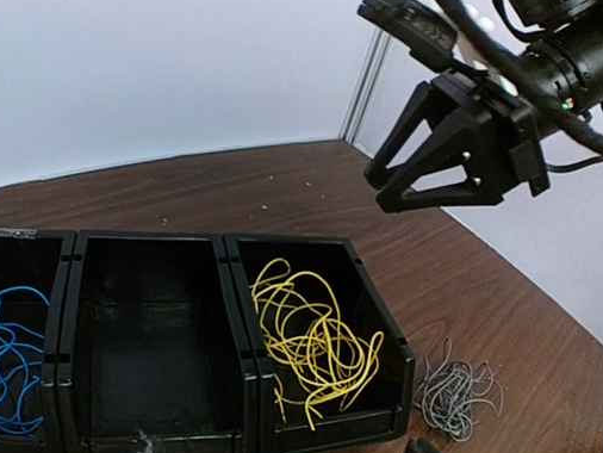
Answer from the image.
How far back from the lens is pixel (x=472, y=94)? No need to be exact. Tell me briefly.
The estimated depth of pixel (x=472, y=94) from the camera is 22cm.
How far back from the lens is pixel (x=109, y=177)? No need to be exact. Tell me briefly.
The estimated depth of pixel (x=109, y=177) from the camera is 49cm.
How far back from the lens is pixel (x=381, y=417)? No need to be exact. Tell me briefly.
The estimated depth of pixel (x=381, y=417) from the camera is 27cm.
